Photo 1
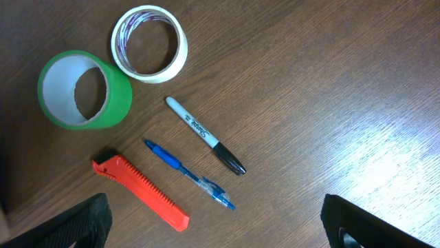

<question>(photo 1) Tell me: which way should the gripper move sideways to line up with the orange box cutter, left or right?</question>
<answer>left</answer>
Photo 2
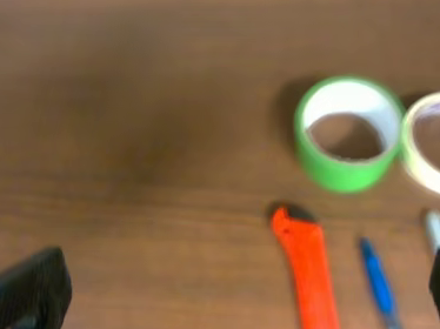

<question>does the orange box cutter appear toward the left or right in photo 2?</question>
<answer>right</answer>
